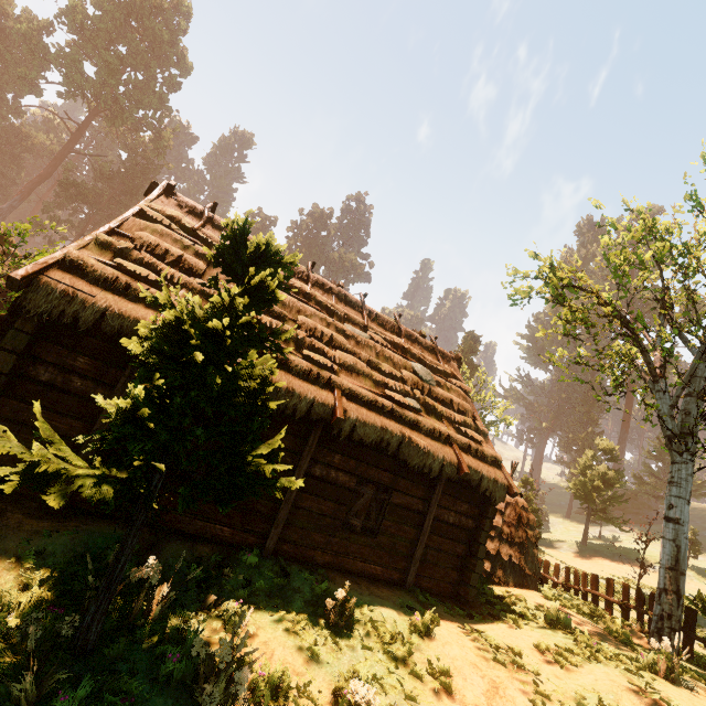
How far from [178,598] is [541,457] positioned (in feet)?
240

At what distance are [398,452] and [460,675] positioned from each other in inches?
167

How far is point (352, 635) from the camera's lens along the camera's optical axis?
650cm

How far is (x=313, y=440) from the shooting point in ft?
27.1

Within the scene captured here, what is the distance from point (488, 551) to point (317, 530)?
6.66m

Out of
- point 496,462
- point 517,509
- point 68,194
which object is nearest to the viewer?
point 496,462

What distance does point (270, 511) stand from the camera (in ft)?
25.7

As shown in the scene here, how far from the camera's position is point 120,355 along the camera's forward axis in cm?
679

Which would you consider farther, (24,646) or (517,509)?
(517,509)

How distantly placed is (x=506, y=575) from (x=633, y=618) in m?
13.1

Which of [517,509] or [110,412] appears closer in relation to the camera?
[110,412]

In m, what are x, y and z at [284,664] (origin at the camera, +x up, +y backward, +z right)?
(-4.83, -5.47, -1.07)

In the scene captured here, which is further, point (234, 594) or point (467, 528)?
point (467, 528)

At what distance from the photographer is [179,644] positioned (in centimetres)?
507

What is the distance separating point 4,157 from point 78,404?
69.5 metres

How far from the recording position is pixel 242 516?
7574 millimetres

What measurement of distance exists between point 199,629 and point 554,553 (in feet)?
128

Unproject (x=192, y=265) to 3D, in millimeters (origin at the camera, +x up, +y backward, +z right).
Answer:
(2152, -8664, -3939)

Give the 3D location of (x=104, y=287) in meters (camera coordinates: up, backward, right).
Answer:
(1.26, -6.75, -4.76)

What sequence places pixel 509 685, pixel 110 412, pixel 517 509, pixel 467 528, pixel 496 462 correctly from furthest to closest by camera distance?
pixel 517 509 → pixel 496 462 → pixel 467 528 → pixel 509 685 → pixel 110 412

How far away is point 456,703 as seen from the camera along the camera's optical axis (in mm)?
5832

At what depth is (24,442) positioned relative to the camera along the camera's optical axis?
6117 mm

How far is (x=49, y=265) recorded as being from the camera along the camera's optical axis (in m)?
6.23
